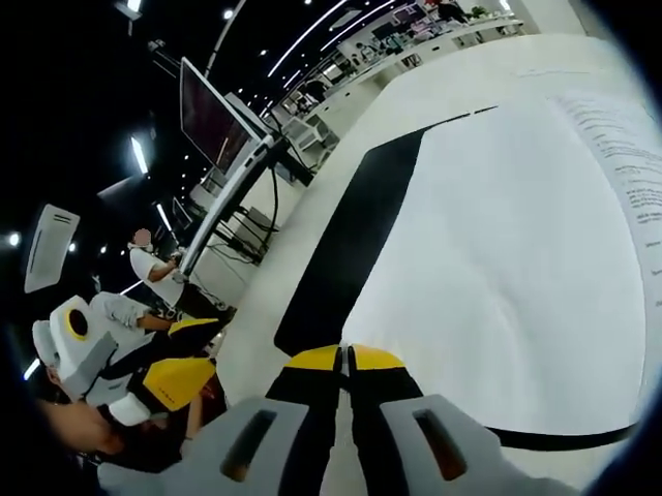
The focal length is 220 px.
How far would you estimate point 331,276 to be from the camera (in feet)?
0.691

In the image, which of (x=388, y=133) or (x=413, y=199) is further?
(x=388, y=133)

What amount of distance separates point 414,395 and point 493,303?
6.6cm

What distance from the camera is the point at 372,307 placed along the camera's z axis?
0.151m

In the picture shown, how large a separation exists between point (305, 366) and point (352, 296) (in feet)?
0.312

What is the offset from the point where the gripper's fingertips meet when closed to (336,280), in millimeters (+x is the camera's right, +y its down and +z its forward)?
(-6, -36, 75)

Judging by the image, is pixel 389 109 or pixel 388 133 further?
pixel 389 109

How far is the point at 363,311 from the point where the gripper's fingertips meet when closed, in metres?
0.038

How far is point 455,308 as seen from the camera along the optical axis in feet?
0.350

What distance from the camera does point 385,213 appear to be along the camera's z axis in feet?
0.684

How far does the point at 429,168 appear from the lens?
0.197 m

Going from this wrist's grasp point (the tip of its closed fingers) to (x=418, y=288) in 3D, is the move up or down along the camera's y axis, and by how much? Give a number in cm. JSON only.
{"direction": "up", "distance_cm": 3.8}

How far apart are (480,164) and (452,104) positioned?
0.189 meters

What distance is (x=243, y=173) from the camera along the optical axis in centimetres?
30.1

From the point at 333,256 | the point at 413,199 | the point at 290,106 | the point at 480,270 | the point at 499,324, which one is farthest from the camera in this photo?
the point at 290,106

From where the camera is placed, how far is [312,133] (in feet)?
8.729

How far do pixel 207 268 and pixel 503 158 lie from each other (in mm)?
1760

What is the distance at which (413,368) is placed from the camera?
103 mm

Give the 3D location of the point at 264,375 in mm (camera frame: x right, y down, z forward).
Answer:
(-77, 127, 189)

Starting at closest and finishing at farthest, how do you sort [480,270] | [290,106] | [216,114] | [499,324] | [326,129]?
[499,324] < [480,270] < [216,114] < [326,129] < [290,106]

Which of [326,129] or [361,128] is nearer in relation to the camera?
[361,128]

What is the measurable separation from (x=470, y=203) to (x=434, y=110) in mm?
242

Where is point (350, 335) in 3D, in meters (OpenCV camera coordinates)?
(0.008, 0.061, 0.152)

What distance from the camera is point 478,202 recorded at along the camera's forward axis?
132 mm

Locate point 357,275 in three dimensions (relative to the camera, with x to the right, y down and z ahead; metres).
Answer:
(0.016, 0.020, 0.185)

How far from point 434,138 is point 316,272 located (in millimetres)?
214

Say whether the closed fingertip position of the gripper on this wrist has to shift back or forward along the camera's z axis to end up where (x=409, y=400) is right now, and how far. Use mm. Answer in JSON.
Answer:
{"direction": "back", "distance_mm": 70}
